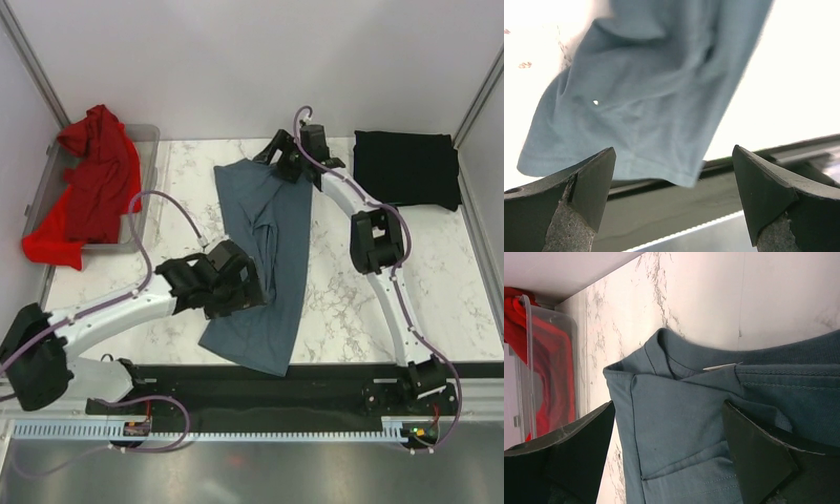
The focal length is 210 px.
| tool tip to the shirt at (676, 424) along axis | 1cm |
